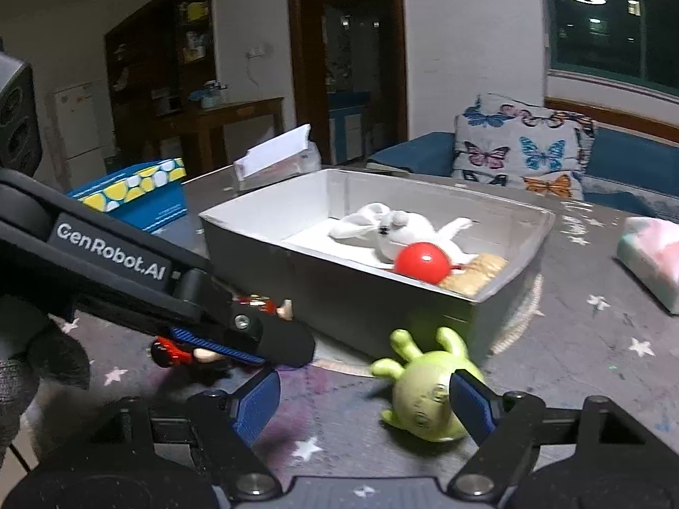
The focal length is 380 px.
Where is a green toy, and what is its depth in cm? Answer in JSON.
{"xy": [421, 407], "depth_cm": 17.3}
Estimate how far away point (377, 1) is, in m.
2.964
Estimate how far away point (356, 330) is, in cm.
25.4
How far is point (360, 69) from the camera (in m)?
3.500
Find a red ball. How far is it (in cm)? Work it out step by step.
Position in the image: (424, 262)
Edges: (398, 253), (450, 269)
Apparent span = sqrt((450 - 398)^2 + (269 - 253)^2) = 54 px
Physical span: about 4.2 cm
Depth = focal length * physical span / apparent span = 380 * 4.2 / 54 = 29.6 cm
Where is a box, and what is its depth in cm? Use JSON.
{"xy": [354, 302], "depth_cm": 24.2}
